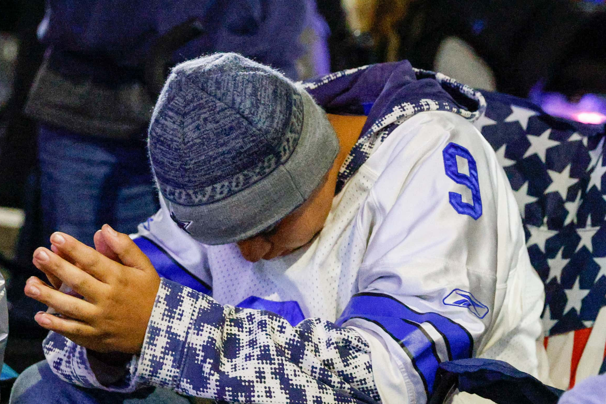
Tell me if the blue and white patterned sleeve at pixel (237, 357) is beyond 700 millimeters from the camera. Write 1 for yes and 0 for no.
1
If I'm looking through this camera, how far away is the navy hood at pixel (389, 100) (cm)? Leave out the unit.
137.2
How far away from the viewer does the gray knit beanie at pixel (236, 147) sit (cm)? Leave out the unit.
119.3
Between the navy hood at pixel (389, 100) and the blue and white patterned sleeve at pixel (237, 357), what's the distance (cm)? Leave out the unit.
42.0
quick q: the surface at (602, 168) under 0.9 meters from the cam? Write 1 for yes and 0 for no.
0
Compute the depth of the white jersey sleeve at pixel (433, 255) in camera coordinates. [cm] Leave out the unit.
120.8
